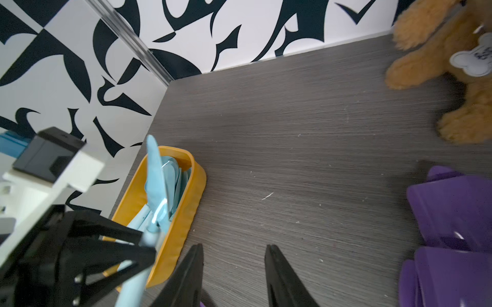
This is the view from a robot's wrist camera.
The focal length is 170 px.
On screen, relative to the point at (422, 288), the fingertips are higher.
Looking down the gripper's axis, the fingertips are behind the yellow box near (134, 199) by 23 centimetres.
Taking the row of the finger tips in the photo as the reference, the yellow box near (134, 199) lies above it.
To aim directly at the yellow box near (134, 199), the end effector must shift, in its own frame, down.
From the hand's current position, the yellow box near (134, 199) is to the left.
